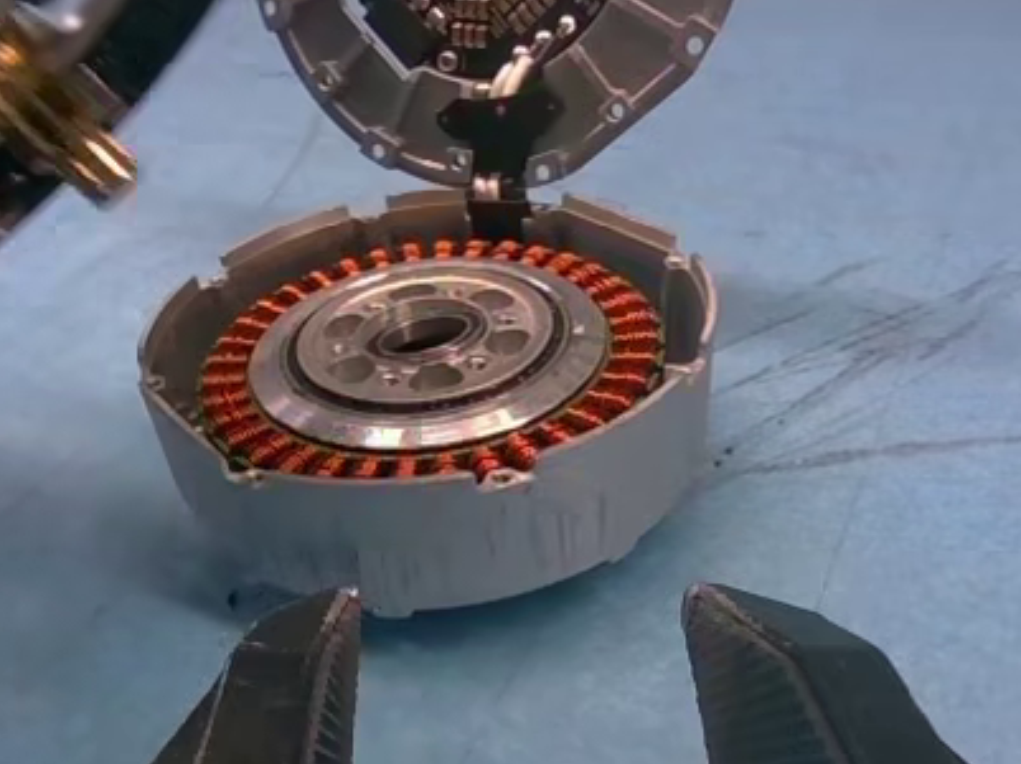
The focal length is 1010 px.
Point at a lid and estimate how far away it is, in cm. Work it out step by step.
Pixel: (402, 3)
Opposite edges: (283, 43), (709, 43)
Size in pixels = 709 - 283 = 426 px
Physical size: about 8.2 cm
Distance from the camera = focal length * physical size / size in pixels = 1010 * 8.2 / 426 = 19.4 cm
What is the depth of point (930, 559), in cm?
15.5
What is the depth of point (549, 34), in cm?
18.4
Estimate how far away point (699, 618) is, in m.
0.097
